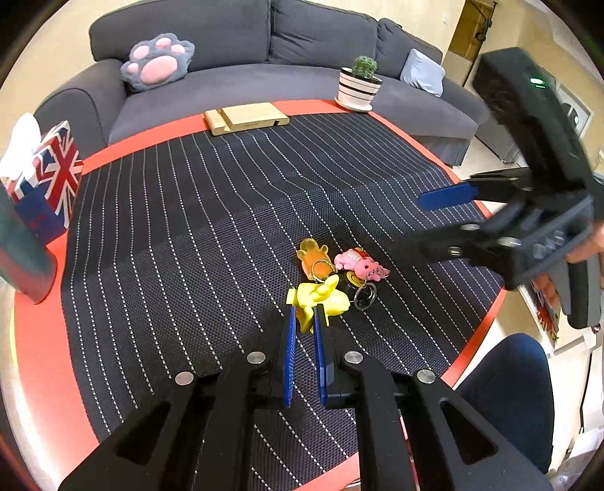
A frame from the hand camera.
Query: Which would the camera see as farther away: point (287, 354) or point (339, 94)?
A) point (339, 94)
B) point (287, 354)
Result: A
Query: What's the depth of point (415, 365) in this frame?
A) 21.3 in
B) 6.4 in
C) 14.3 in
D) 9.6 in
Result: B
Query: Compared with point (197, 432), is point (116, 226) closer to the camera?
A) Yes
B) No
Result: B
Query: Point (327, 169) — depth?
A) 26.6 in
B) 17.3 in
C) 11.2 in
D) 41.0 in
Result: C
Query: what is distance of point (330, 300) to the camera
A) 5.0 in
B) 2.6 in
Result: A
